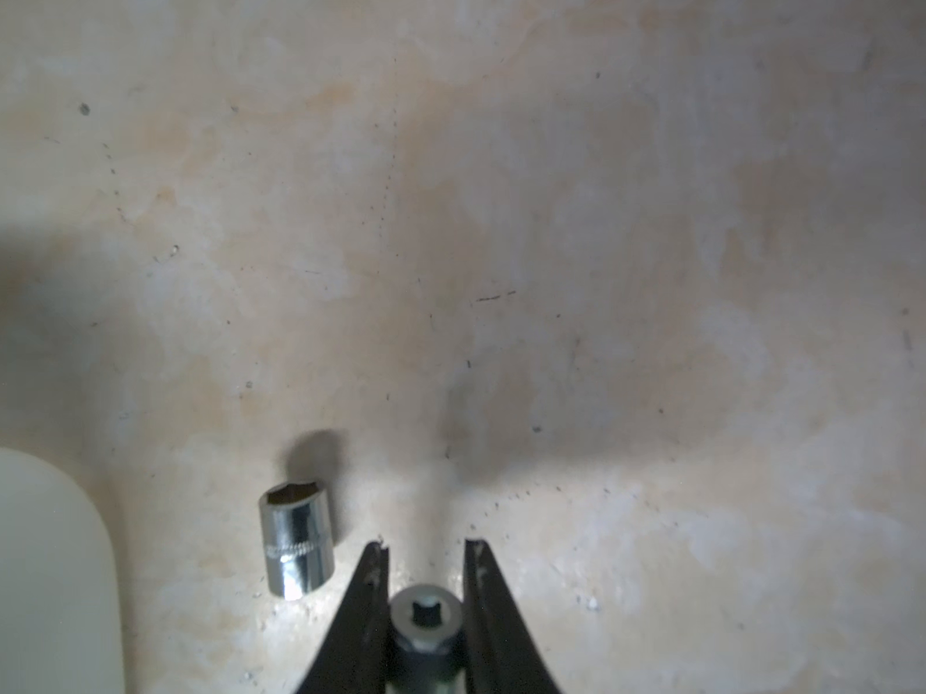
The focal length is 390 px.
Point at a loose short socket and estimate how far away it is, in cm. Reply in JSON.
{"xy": [296, 540], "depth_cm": 11.3}
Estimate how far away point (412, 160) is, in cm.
12.5
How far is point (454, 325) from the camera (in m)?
0.126
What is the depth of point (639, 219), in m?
0.122
